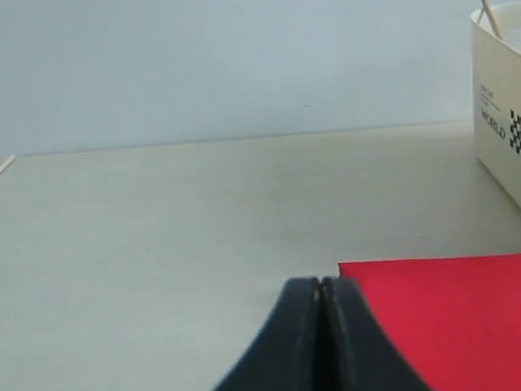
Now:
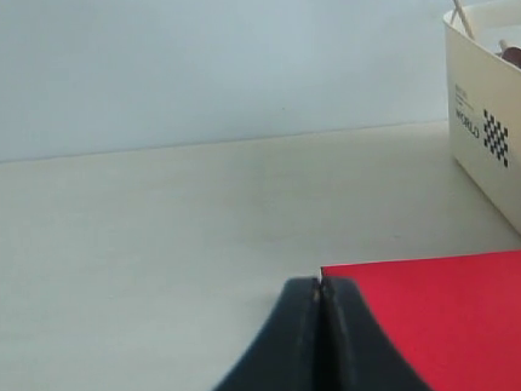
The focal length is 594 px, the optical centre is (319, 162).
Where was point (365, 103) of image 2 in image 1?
[389, 102]
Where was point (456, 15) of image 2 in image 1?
[483, 14]
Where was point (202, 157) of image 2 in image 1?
[226, 153]
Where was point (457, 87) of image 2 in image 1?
[483, 87]
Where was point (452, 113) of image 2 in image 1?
[477, 113]
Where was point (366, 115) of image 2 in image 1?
[389, 114]
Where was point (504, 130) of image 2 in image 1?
out of view
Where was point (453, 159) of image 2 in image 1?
[478, 159]
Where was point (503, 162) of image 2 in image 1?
out of view
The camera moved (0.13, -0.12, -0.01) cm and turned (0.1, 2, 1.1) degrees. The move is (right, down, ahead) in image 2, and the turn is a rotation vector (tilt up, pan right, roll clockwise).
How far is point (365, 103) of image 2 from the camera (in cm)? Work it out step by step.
Match in image 1: (389, 102)
Lens distortion: small
Corrected for the turn = (389, 102) rotated by (-0.1, -2, -1.1) degrees = (367, 102)
Parallax in x = 367 - 365 = 2 px, too small to triangulate
Depth ≈ 67.1 cm
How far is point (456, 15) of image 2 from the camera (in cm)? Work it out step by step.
Match in image 1: (483, 14)
Lens distortion: small
Corrected for the turn = (483, 14) rotated by (-0.1, -2, -1.1) degrees = (458, 14)
Parallax in x = 458 - 456 = 2 px, too small to triangulate
Depth ≈ 57.0 cm
